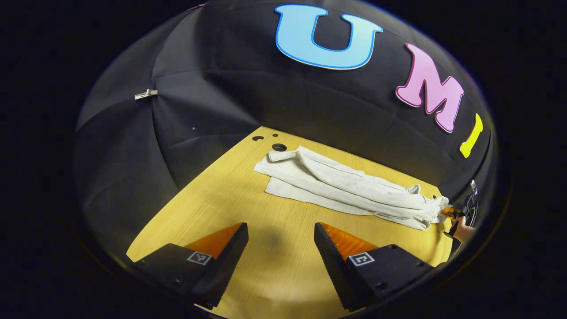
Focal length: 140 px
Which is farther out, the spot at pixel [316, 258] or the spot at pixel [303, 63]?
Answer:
spot at pixel [303, 63]
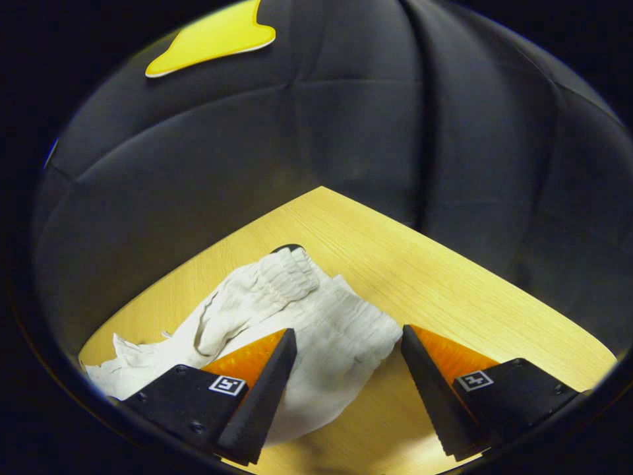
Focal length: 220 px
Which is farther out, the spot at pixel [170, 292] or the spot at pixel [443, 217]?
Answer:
spot at pixel [443, 217]
